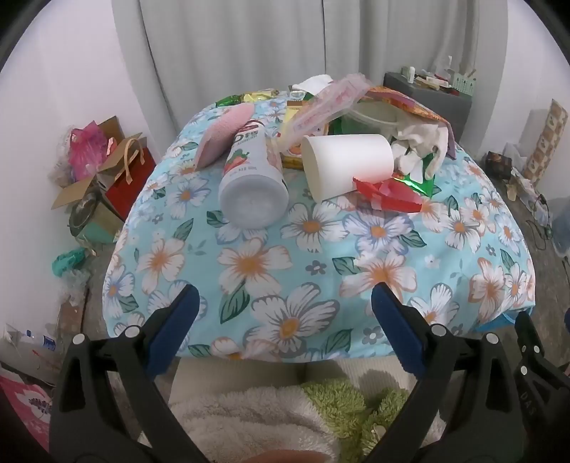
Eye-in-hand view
What's the distance to the spot at pixel (x=131, y=161) from the camera position?
80.4cm
Judging by depth only, is the spot at pixel (x=244, y=343) nearer to the viewer than the spot at pixel (x=459, y=131)?
yes
Now find how far the spot at pixel (x=131, y=161) is from the spot at pixel (x=244, y=343).
102.8cm
